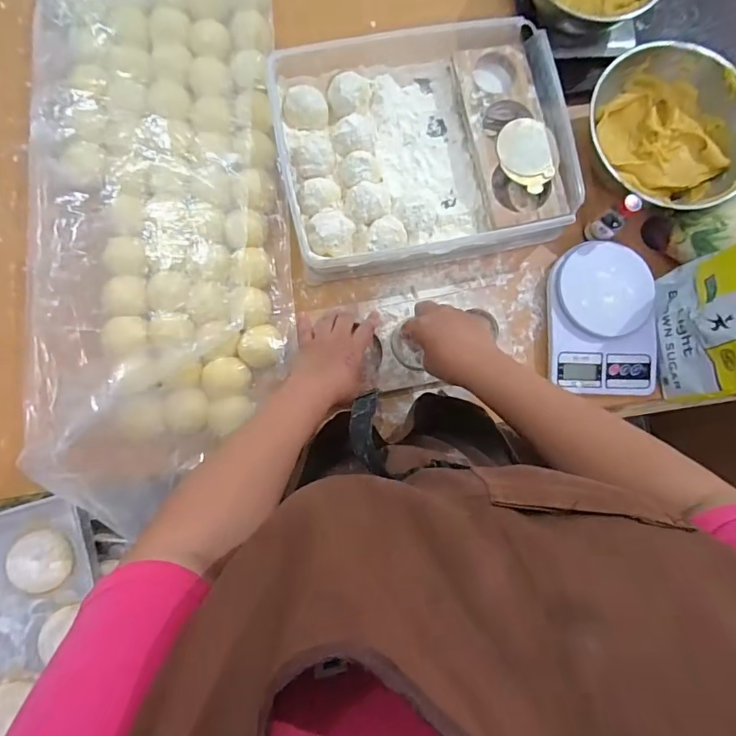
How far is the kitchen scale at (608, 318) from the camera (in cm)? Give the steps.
Edge pixels: (601, 240), (601, 395)
Real span: about 19.8 cm
Apparent span = 395 - 240 = 155 px
Focal length: about 470 px
Distance = focal length * real span / apparent span = 470 * 19.8 / 155 = 60.0 cm
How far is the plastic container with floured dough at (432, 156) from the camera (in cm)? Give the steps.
Edge pixels: (279, 170), (570, 119)
Real span: about 38.4 cm
Apparent span = sqrt((570 - 279)^2 + (170 - 119)^2) = 295 px
Distance = focal length * real span / apparent span = 470 * 38.4 / 295 = 61.2 cm
